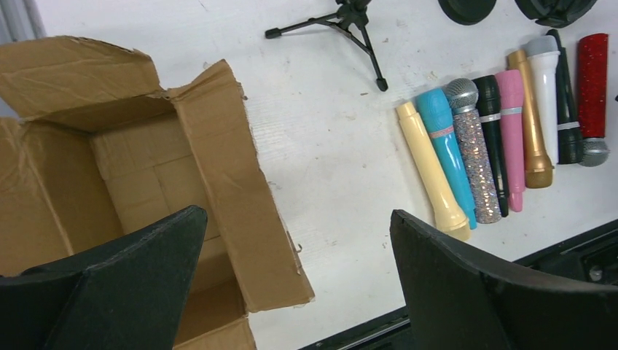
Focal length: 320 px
I'm wondering whether the glittery at pixel (466, 120) is less wide than 0.08 meters.
Yes
How far is the red glitter microphone at pixel (593, 44) from where the picture was taken? Measure in m.
0.547 meters
Which one's further back, the cardboard box or the black microphone at pixel (487, 105)?
The black microphone
How big is the glittery at pixel (466, 120) along its longest side? Measure in m.
0.183 meters
